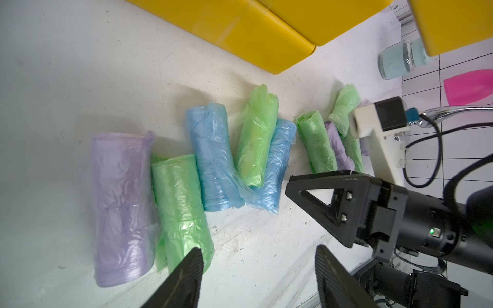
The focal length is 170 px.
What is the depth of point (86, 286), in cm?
13.3
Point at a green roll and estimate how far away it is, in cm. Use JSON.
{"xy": [309, 122], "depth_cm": 26.1}
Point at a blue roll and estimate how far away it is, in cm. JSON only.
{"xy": [269, 191], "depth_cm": 19.9}
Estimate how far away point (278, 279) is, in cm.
25.0
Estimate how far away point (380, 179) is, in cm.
17.3
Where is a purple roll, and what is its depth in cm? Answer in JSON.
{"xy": [127, 218], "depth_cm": 12.6}
